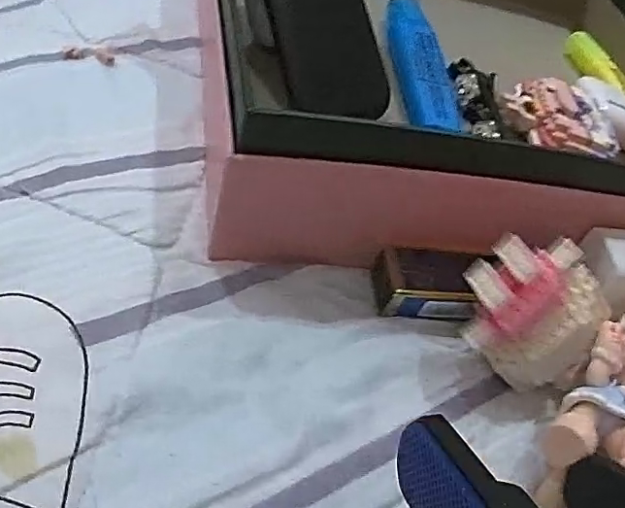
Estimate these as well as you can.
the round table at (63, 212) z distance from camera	184 millimeters
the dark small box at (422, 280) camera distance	194 millimeters
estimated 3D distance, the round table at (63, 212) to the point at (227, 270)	58 millimeters
